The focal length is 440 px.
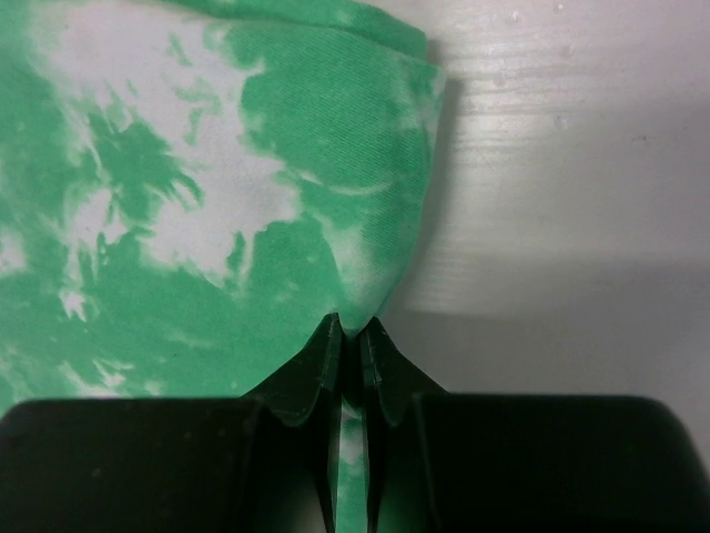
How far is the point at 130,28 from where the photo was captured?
12.7 cm

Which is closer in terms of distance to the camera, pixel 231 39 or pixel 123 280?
pixel 231 39

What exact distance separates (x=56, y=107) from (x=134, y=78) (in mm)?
49

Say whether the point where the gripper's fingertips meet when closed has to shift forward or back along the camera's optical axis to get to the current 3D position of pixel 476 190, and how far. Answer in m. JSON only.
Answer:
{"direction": "back", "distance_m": 0.021}

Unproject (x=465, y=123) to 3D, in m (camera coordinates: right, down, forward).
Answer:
(0.033, -0.040, 0.125)

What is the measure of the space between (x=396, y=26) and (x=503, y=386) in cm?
11.0

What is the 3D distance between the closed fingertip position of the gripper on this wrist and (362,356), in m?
0.04

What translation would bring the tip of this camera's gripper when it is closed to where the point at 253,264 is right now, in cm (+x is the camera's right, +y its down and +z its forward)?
(-3.4, -2.1, 0.2)

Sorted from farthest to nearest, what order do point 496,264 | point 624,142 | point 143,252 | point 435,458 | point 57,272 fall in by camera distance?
point 57,272 > point 143,252 > point 496,264 > point 624,142 > point 435,458

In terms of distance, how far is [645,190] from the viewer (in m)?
0.11

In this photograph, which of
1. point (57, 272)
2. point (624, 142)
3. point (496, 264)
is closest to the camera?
point (624, 142)

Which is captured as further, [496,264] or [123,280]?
[123,280]

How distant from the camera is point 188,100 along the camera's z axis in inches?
5.04

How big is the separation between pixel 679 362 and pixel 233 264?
0.14 meters

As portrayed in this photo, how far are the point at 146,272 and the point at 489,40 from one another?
14.4 cm

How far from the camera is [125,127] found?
14.5 cm

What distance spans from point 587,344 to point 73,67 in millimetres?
183

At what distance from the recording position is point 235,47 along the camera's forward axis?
113 millimetres

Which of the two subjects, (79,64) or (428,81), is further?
(79,64)

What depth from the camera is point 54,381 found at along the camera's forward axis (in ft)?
0.70

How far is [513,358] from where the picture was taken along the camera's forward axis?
136 mm

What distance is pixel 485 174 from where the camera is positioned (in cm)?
12.6

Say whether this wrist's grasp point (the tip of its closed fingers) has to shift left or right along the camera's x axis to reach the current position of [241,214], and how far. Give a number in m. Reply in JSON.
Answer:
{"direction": "left", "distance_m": 0.036}

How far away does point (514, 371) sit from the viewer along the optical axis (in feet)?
0.45

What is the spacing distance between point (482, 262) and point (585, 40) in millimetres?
64

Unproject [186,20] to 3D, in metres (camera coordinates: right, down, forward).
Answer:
(-0.045, -0.066, 0.118)

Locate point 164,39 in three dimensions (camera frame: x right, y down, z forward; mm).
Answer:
(-53, -64, 123)
